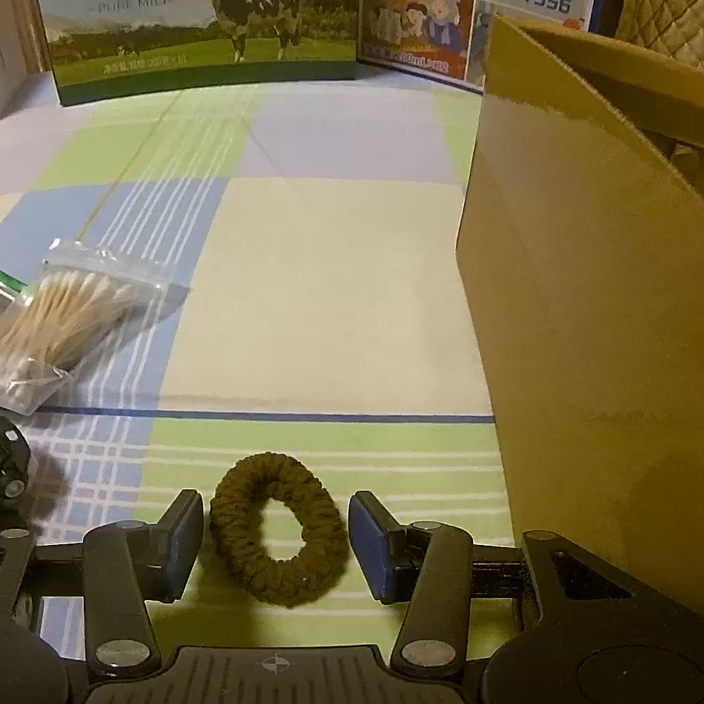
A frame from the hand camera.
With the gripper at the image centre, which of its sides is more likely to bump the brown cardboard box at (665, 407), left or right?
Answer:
Right
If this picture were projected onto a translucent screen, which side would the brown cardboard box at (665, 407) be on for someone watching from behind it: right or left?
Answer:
Left
